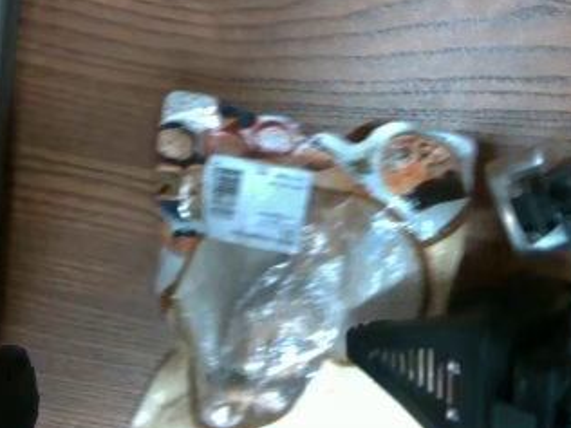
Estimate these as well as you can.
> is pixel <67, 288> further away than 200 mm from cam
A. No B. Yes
B. Yes
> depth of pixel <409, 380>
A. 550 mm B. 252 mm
B. 252 mm
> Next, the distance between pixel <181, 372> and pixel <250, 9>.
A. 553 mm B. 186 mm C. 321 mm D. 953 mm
B. 186 mm
